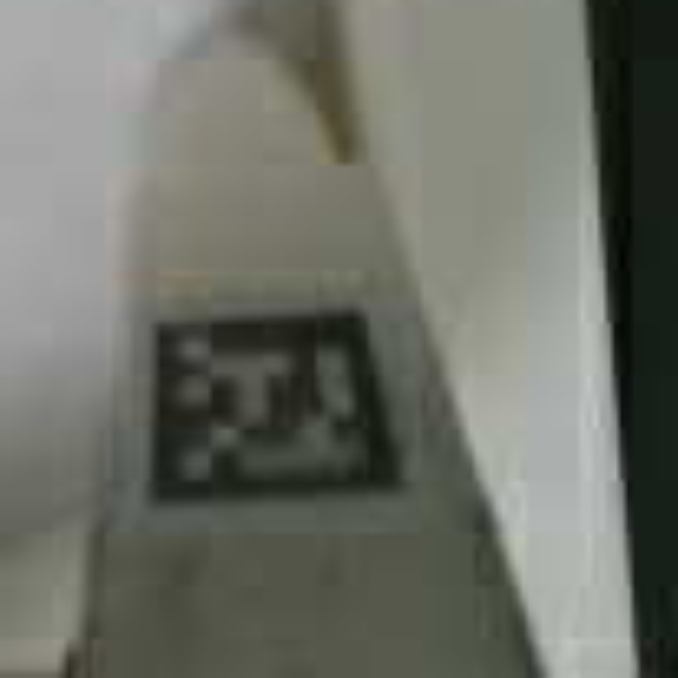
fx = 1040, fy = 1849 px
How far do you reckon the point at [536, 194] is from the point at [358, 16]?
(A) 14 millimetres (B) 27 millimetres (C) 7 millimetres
B
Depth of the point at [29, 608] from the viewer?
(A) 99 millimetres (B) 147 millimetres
B
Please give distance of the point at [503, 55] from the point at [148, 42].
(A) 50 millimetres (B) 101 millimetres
A
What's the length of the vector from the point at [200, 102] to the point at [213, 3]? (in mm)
11 millimetres
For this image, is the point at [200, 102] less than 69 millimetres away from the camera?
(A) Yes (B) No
B
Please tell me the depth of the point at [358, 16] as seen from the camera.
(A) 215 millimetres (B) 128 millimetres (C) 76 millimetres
B
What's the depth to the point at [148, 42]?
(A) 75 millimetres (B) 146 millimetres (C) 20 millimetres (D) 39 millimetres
B
